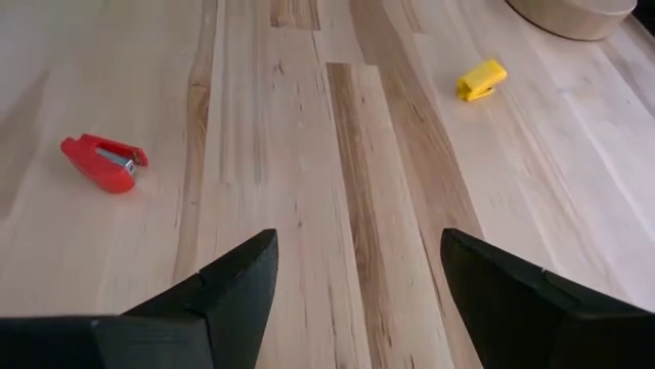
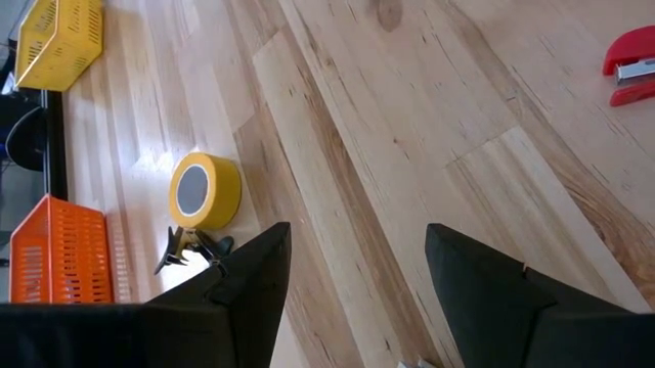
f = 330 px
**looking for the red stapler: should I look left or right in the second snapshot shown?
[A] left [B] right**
[B] right

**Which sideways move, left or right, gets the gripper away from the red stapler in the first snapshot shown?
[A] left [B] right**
[B] right

